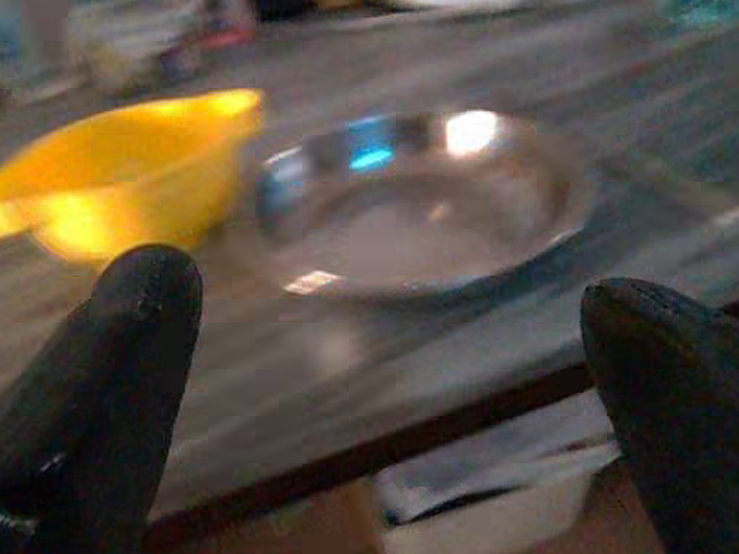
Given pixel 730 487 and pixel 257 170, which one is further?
pixel 257 170

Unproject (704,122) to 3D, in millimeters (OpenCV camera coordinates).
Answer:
(197, -91, 349)

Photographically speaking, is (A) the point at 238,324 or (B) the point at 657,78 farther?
(B) the point at 657,78

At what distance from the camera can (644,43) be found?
465 mm

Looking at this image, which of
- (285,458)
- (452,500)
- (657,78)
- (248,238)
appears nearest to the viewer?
(285,458)

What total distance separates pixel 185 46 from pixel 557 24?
1.113 ft

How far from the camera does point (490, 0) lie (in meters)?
0.56

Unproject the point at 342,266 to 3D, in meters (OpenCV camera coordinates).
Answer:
(-0.013, -0.006, 0.277)

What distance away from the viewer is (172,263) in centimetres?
9.0

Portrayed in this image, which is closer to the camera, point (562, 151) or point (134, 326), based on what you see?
point (134, 326)

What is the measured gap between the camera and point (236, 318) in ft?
0.85

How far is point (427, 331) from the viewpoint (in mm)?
242

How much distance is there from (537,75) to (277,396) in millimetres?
331

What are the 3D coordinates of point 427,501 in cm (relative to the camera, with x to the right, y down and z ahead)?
(6.5, 25.8, 69.5)

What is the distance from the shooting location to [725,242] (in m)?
0.26

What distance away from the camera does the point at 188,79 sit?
532 millimetres

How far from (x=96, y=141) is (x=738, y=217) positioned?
1.069ft

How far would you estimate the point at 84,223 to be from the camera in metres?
0.25

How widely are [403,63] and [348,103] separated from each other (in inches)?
3.52

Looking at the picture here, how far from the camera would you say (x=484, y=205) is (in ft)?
0.97

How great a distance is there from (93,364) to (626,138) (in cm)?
34.4

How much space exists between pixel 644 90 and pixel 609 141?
0.08 m

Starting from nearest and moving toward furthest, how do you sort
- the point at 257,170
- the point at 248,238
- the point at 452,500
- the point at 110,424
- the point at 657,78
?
the point at 110,424 → the point at 248,238 → the point at 257,170 → the point at 657,78 → the point at 452,500
